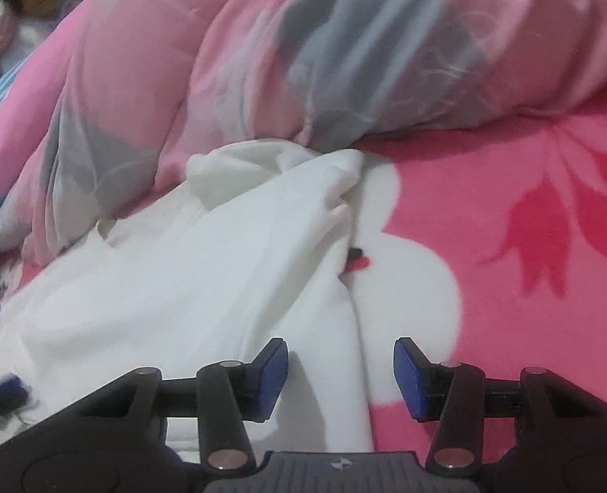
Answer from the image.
Could you check if the fuzzy pink floral bed at pixel (605, 340) is closer to the camera than 6 cm? Answer: No
